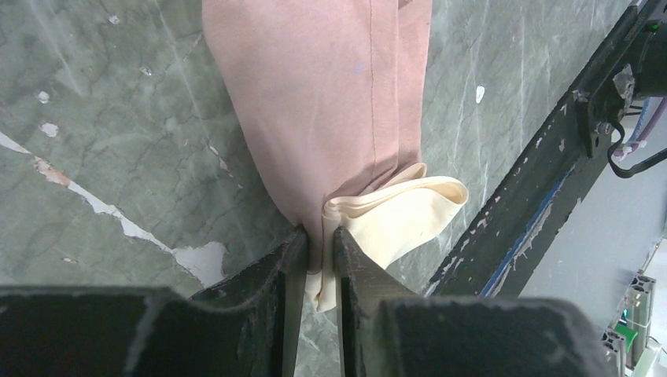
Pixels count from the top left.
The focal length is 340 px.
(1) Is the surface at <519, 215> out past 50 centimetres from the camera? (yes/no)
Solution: no
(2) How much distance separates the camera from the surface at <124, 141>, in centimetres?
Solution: 10.5 centimetres
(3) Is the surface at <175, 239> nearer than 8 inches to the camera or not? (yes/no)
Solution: yes
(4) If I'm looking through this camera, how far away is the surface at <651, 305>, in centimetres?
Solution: 60.6 centimetres
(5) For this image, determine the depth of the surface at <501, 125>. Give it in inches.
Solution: 8.8 inches
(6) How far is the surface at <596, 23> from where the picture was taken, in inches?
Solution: 10.5 inches
